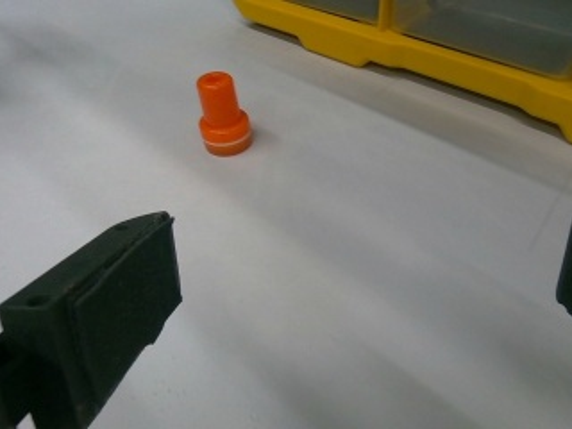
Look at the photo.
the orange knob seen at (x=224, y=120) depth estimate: 194 mm.
